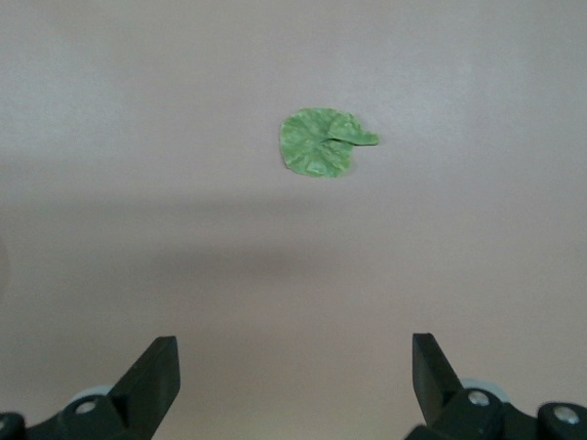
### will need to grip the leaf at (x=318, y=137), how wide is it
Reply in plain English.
Around 137 millimetres across.

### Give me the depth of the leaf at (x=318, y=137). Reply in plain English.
Looks like 598 millimetres.

